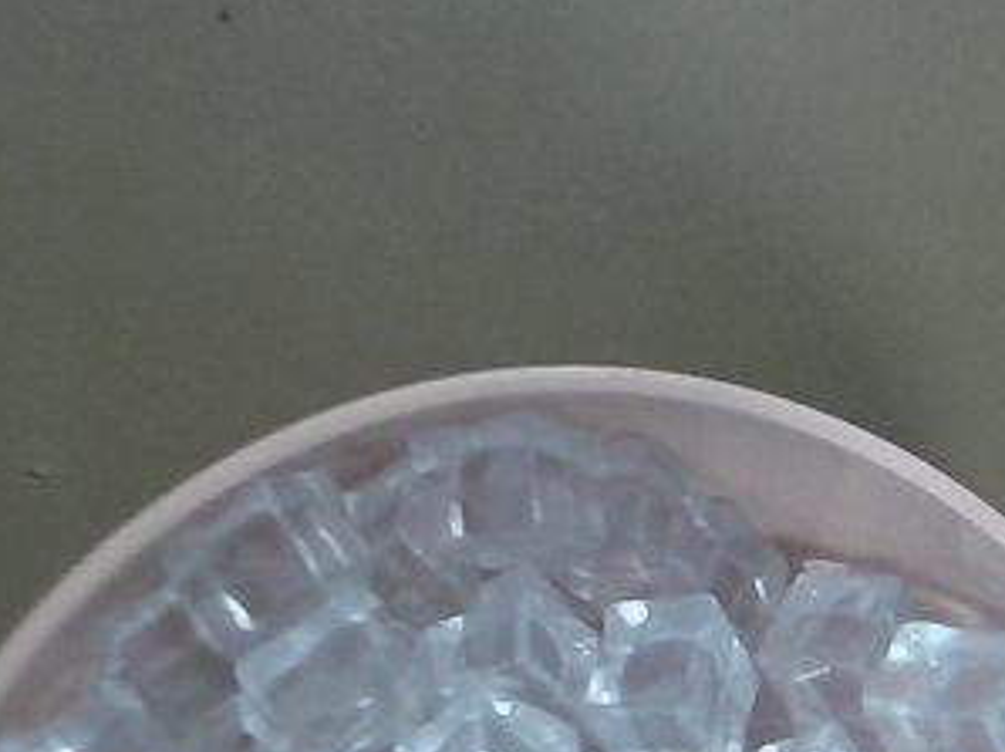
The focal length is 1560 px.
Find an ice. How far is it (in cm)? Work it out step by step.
Location: (666, 706)
Edge pixels: (594, 674), (748, 709)
Apparent size = sqrt((748 - 594)^2 + (709 - 674)^2) = 158 px
True size ≈ 2.6 cm
Depth = focal length * true size / apparent size = 1560 * 2.6 / 158 = 25.7 cm
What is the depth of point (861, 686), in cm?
24.7
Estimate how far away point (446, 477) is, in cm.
24.9
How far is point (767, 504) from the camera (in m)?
0.250
